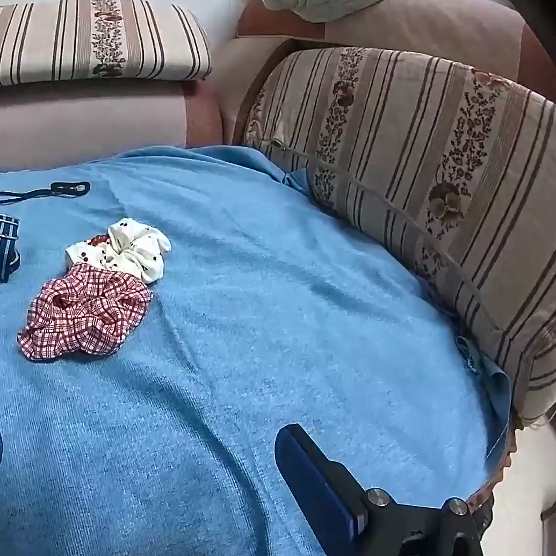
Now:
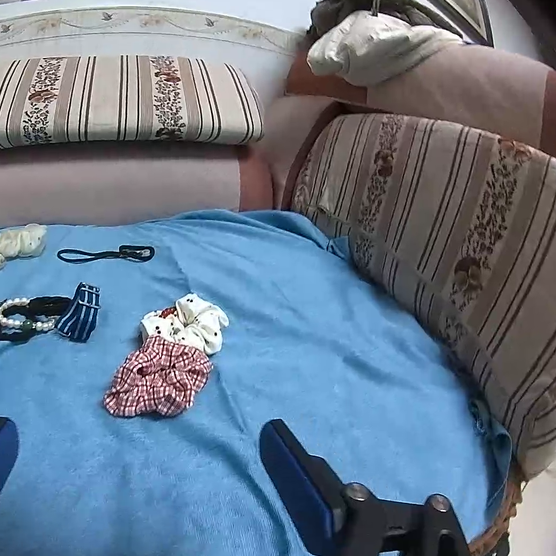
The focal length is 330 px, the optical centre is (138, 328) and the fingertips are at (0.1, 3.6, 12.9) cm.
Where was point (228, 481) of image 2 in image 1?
[177, 434]
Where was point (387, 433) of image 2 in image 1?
[371, 369]
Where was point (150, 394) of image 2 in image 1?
[70, 328]
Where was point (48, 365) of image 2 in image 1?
out of view
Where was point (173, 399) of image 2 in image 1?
[100, 332]
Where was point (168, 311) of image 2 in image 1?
[99, 239]
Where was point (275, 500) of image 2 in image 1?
[241, 459]
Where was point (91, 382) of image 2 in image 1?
[8, 325]
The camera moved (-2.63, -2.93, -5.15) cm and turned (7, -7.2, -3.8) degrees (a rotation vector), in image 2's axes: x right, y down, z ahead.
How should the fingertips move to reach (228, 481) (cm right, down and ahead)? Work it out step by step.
In image 1: (177, 434)
Lens distortion: too large to triangulate
Estimated depth ≈ 22.1 cm
Right of the camera ≈ 6.6 cm
Down from the camera ≈ 11.3 cm
Offset = (right, down, depth) − fingertips = (6.6, 11.3, 22.1) − (0.1, 3.6, 12.9) = (6.5, 7.7, 9.2) cm
Between the fingers? no
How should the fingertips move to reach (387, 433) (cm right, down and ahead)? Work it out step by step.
In image 1: (371, 369)
Lens distortion: too large to triangulate
Estimated depth ≈ 23.3 cm
Right of the camera ≈ 23.3 cm
Down from the camera ≈ 9.9 cm
Offset = (right, down, depth) − fingertips = (23.3, 9.9, 23.3) − (0.1, 3.6, 12.9) = (23.2, 6.3, 10.4) cm
Between the fingers? no
